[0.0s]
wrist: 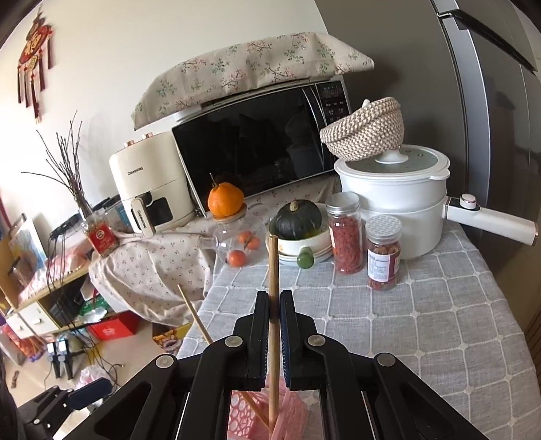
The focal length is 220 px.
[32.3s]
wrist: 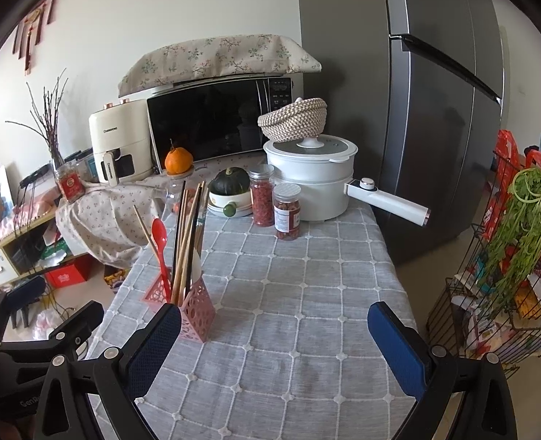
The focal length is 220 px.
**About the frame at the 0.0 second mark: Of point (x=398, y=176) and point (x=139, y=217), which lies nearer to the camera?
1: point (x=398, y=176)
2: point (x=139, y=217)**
1

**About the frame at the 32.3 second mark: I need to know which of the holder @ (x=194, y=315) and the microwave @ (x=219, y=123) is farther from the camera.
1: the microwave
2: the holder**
1

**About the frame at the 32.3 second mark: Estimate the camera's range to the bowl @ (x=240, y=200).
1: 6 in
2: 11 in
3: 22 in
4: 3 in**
3

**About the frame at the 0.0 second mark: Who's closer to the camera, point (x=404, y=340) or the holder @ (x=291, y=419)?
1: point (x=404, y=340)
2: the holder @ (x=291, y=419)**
2

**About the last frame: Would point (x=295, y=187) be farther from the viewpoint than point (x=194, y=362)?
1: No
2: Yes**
2

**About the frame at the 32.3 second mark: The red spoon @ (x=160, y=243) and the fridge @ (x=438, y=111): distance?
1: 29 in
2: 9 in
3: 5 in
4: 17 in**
1

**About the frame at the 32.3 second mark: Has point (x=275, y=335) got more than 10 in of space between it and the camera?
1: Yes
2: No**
1

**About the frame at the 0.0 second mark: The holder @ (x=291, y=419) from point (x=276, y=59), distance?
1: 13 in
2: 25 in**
2

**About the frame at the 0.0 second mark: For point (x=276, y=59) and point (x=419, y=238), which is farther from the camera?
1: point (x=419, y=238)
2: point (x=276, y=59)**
2

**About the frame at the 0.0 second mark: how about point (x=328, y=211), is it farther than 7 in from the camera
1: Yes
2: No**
1

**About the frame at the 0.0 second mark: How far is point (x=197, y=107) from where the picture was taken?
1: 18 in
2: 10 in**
1

